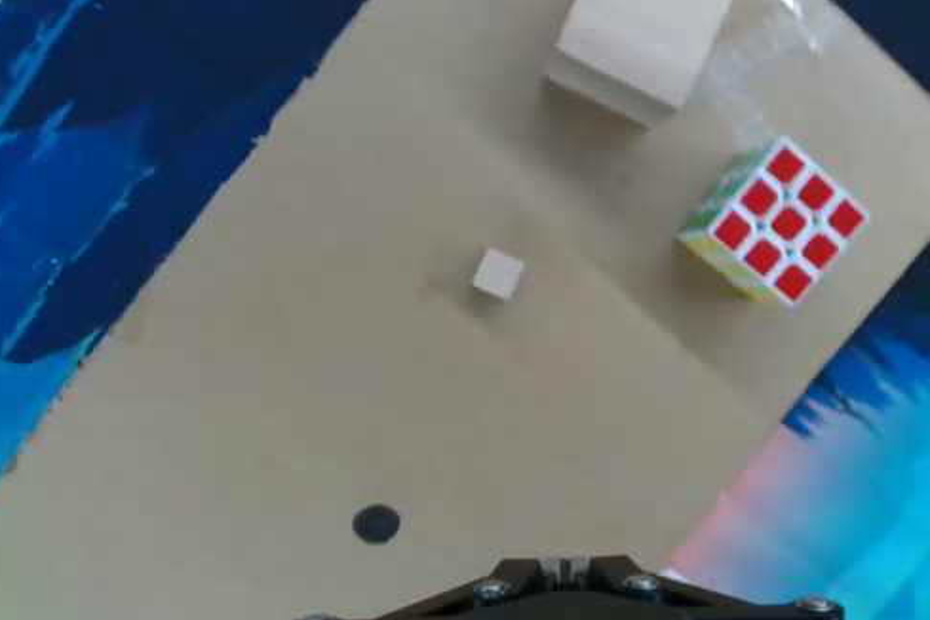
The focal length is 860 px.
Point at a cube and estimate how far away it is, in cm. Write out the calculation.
Position in the image: (778, 219)
Edge pixels: (720, 179), (828, 269)
Size in the image = √((828 - 720)² + (269 - 179)²) = 141 px
Physical size ≈ 6.8 cm
Distance from the camera = focal length × physical size / size in the image = 860 × 6.8 / 141 = 41.5 cm
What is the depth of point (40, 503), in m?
0.416
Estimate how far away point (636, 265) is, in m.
0.436
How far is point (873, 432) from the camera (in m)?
0.470
